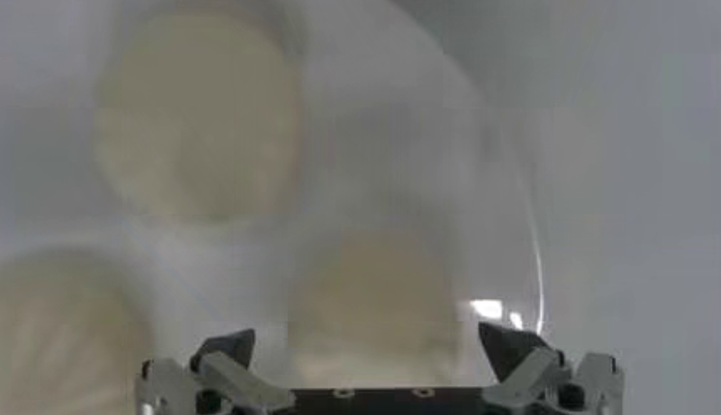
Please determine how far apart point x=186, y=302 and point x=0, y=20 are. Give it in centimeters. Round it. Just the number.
12
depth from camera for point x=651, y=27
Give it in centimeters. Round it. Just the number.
28
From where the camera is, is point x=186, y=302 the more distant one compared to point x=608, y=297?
No
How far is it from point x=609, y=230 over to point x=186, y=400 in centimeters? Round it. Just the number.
22
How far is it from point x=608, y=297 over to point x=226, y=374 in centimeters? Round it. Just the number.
20
